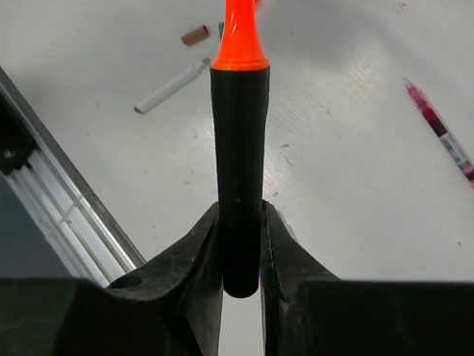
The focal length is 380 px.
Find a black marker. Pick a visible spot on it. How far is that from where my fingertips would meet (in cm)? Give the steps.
Where the fingertips would meet: at (242, 211), depth ≈ 14.9 cm
Black marker: at (239, 157), depth ≈ 10.9 cm
Ahead = object depth − fingertip depth = 10.9 − 14.9 = -4.0 cm
Right of the fingertips ≈ 0.1 cm
Down from the fingertips ≈ -2.1 cm
Distance = √(ahead² + right² + down²) = √((-4.0)² + 0.1² + (-2.1)²) = 4.5 cm
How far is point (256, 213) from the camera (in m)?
0.118
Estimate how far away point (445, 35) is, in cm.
34.6
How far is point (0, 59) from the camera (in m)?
0.555
